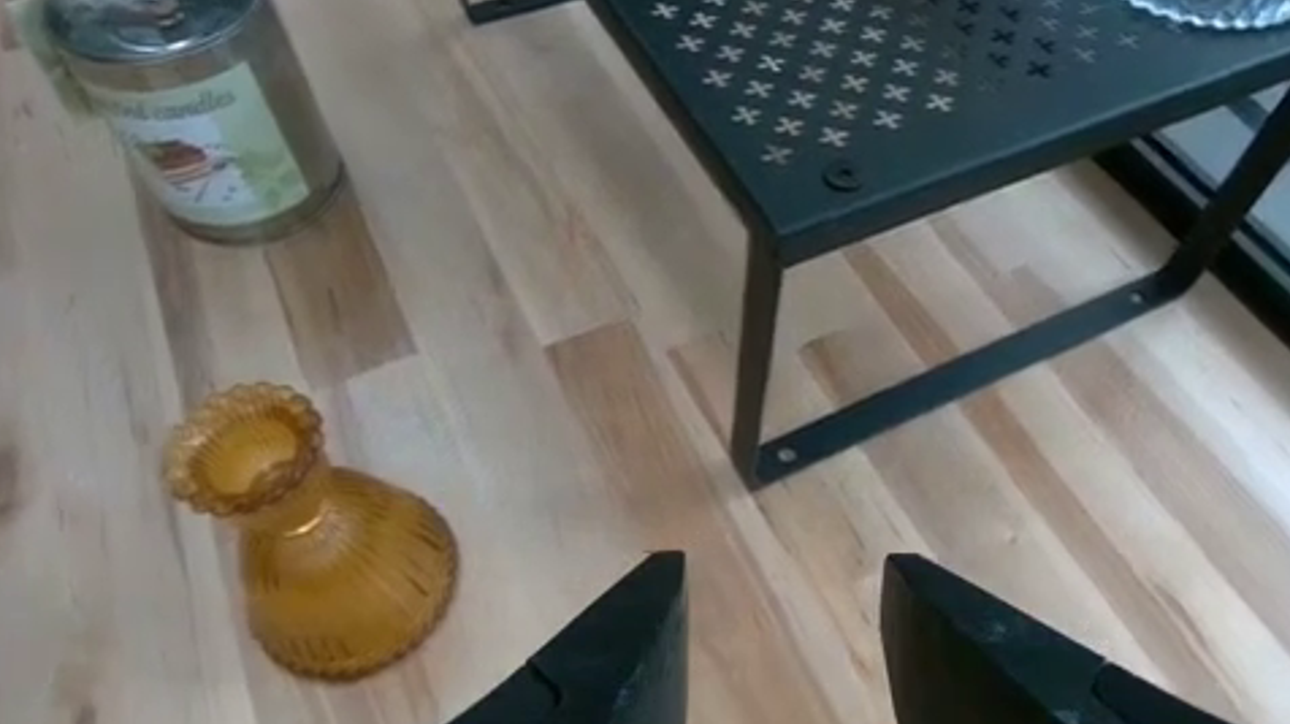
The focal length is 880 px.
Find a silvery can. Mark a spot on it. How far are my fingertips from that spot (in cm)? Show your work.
Where the fingertips would meet: pixel (802, 587), depth ≈ 10.9 cm
Silvery can: pixel (185, 96), depth ≈ 30.9 cm
Ahead = object depth - fingertip depth = 30.9 - 10.9 = 20.0 cm
Right of the fingertips ≈ -19.9 cm
Down from the fingertips ≈ -13.9 cm
Total distance = √(ahead² + right² + down²) = √(20.0² + (-19.9)² + (-13.9)²) = 31.5 cm
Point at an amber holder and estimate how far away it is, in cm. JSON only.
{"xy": [321, 557], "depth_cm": 24.5}
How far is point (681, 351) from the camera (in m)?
0.345
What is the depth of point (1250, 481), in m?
0.321
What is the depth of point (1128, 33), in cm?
24.0
